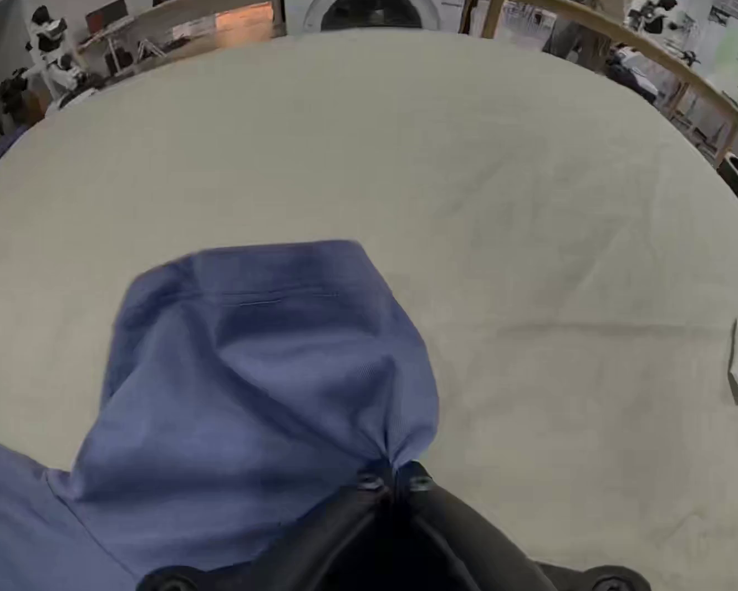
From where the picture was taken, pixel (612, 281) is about 14 centimeters away.
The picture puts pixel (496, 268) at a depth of 15 centimeters.
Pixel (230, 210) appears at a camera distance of 17 centimeters.
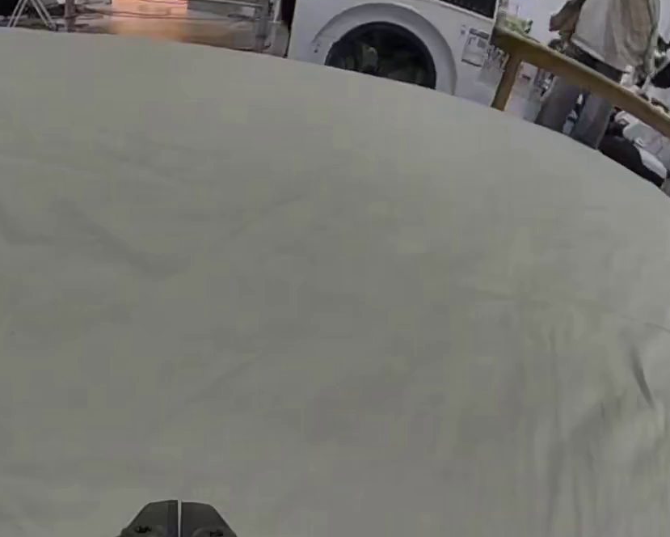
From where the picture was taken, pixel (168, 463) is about 16 centimeters away.
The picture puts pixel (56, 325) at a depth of 19 centimeters.
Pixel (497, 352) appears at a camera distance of 28 centimeters.
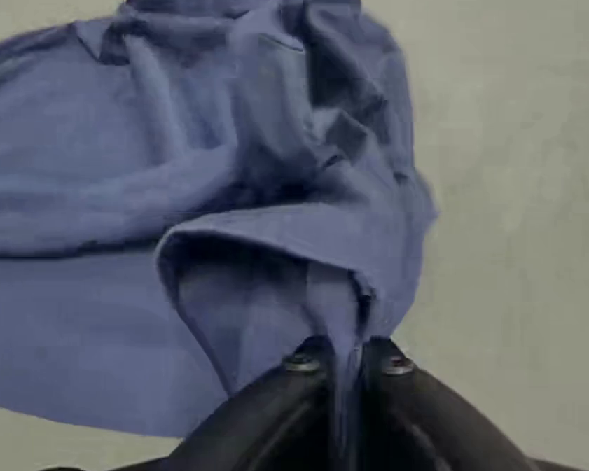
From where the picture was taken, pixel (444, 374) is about 17 centimeters away.
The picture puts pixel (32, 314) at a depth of 22 centimeters.
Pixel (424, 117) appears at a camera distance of 23 centimeters.
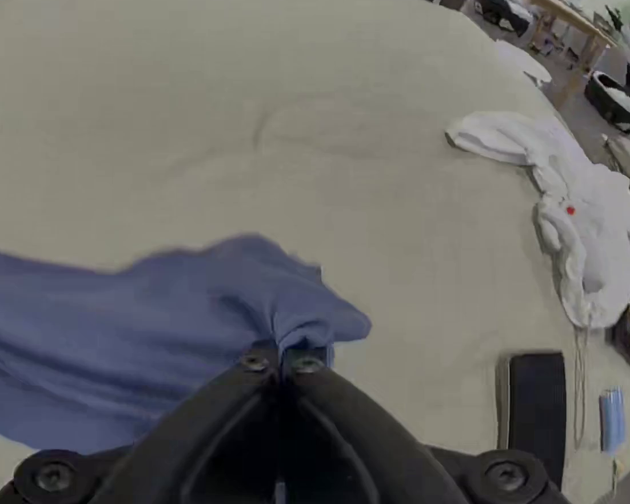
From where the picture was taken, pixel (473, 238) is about 31 centimeters away.
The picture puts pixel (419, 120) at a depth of 39 centimeters.
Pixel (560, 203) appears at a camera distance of 33 centimeters.
